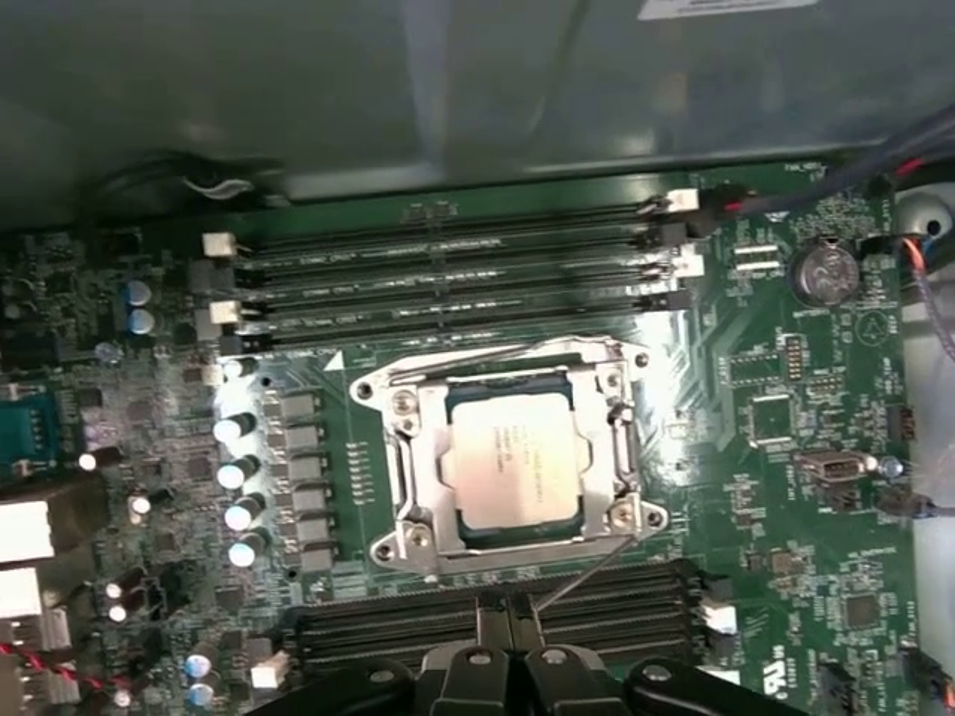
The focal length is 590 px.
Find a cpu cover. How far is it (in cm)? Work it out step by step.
Position in the image: (423, 446)
Edge pixels: (388, 473), (637, 441)
Span in the image = sqrt((637 - 388)^2 + (473 - 441)^2) = 251 px
True span ≈ 8.4 cm
Distance from the camera = focal length * true span / span in the image = 590 * 8.4 / 251 = 19.7 cm
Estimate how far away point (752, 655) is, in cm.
21.1
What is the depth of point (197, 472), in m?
0.195
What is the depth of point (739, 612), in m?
0.210
